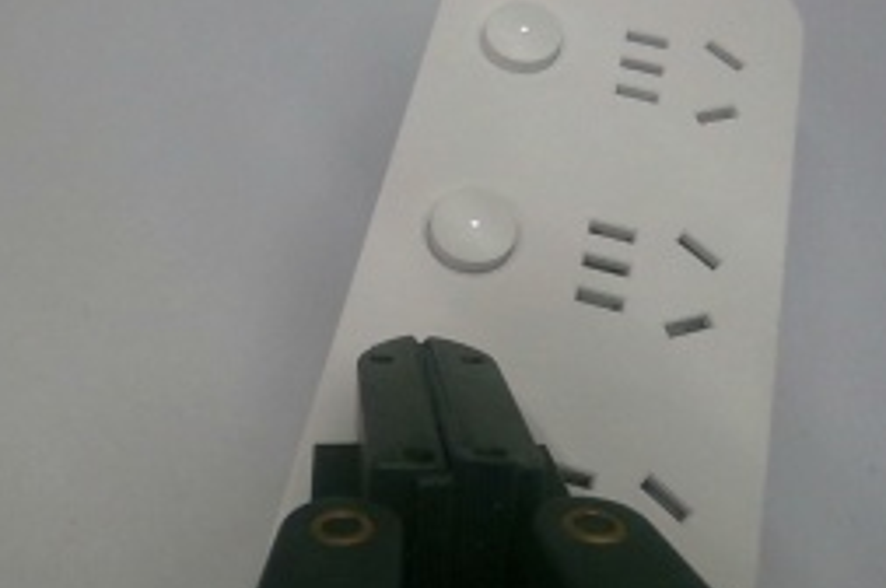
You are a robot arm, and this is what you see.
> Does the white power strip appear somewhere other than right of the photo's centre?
no
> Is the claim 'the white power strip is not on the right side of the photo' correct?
no
